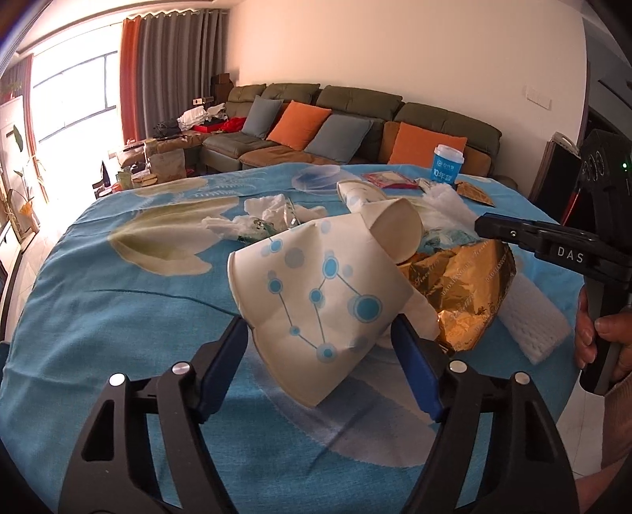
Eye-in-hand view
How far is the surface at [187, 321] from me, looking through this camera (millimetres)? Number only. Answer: 148
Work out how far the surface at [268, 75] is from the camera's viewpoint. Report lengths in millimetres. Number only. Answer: 2237
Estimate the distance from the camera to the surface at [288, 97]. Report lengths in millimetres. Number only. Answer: 1887
